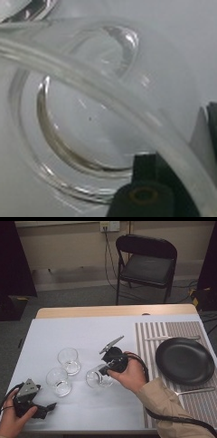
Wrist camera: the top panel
Looking from the camera, how much further away is the surface at x=81, y=165 than the surface at x=198, y=216, in inches? Reply in plain English.
Approximately 3.1 in.
Looking from the camera, how much further away is the surface at x=132, y=16 than the surface at x=105, y=177, in inches? Reply in plain English.
Approximately 1.8 in.
Looking from the camera, how much further away is the surface at x=83, y=167 than the surface at x=195, y=205, in inches? Reply in plain English.
Approximately 3.0 in.
What is the depth value of the surface at x=207, y=69, in inches? Reply in plain English.
It's 6.8 in away.
What distance separates the surface at x=195, y=205 from the surface at x=83, y=167, in inches? Reply in plain English.
Roughly 3.2 in in a straight line.
